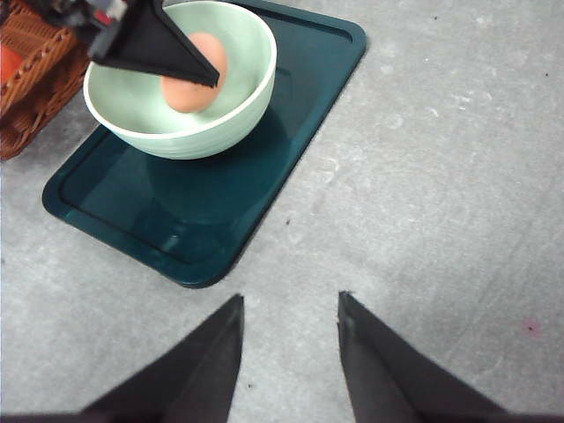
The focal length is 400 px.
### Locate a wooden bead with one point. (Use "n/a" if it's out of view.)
n/a

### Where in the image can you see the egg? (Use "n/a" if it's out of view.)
[187, 95]

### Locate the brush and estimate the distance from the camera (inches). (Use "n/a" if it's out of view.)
n/a

